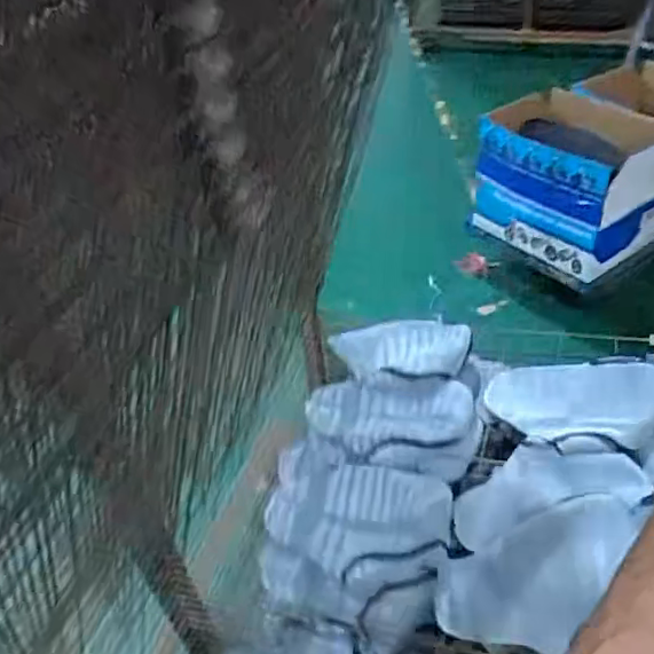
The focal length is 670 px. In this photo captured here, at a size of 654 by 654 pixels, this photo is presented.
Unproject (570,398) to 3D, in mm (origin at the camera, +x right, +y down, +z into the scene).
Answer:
(392, 114, 1037)

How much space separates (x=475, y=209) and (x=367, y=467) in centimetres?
117.2

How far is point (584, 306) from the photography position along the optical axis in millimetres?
1930

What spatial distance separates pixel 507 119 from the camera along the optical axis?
1905mm

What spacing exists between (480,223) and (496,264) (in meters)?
0.158

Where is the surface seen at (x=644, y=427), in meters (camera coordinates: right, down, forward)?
(0.478, 0.152, 0.962)

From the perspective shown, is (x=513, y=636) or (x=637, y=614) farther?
(x=513, y=636)

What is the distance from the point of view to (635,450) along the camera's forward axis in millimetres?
960

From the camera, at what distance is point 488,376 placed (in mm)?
1161

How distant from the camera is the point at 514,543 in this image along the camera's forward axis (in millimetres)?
866

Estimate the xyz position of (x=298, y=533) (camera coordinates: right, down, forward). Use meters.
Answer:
(-0.042, 0.317, 1.031)

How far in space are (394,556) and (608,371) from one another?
0.478m

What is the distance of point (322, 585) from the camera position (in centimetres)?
95.7

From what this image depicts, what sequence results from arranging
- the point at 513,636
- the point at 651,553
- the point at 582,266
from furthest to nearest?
the point at 582,266 → the point at 513,636 → the point at 651,553

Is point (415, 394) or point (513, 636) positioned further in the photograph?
point (415, 394)

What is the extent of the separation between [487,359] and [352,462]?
31.8 cm

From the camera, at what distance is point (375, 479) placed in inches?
40.20

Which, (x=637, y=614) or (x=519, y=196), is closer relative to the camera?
(x=637, y=614)

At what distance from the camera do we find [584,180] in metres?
1.620

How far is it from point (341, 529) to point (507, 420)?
1.090 feet

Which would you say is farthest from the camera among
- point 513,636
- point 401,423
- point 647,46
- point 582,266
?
point 647,46

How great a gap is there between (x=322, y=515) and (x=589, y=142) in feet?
4.848

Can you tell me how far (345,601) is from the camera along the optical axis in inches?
36.39
